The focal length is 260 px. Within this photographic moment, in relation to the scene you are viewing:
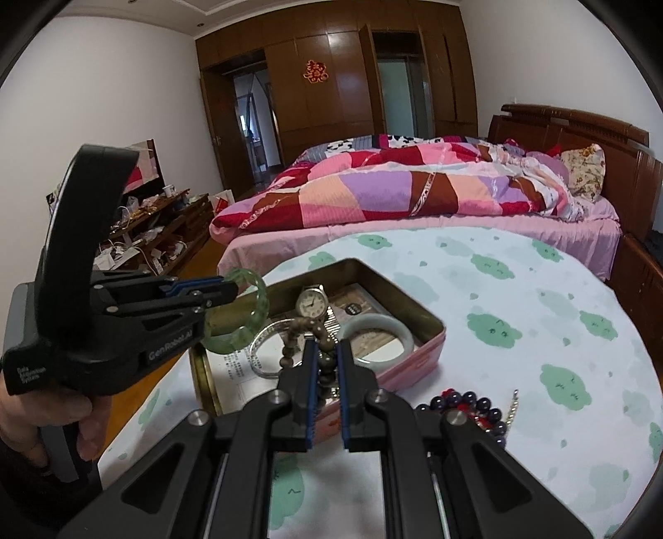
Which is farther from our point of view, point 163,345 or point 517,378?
point 517,378

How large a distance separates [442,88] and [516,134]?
1327 mm

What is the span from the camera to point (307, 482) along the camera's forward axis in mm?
140

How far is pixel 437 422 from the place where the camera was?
0.224 ft

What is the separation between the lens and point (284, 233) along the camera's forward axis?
0.857m

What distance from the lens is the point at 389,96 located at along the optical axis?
116.63 inches

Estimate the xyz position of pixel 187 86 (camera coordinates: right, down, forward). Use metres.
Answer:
(-1.687, -2.426, 2.059)

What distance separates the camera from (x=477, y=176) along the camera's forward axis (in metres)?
0.846

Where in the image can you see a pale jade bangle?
(402,328)

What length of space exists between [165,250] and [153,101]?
1643 mm

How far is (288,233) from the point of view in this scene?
2.799ft

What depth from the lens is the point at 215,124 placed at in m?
2.734

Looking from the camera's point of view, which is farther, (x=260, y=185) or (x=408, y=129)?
(x=260, y=185)

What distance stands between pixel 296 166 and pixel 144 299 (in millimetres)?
1599

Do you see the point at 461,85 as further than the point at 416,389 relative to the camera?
Yes

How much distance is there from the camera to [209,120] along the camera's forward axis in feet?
8.599

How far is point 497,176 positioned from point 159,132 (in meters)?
2.784

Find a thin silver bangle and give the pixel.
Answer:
(259, 353)

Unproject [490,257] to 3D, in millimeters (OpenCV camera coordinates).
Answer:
(248, -39, 319)
